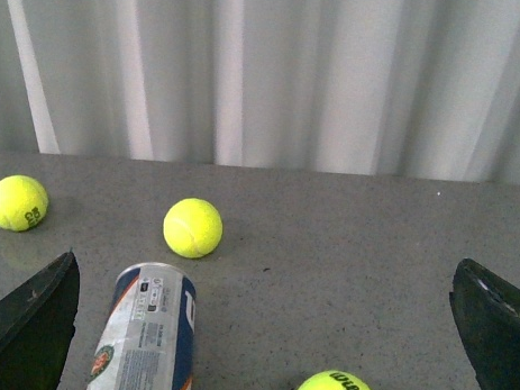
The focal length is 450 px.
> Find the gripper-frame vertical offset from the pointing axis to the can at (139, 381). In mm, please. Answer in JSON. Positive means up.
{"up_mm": -217}
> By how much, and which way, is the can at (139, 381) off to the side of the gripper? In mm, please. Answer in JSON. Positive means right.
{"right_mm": -66}
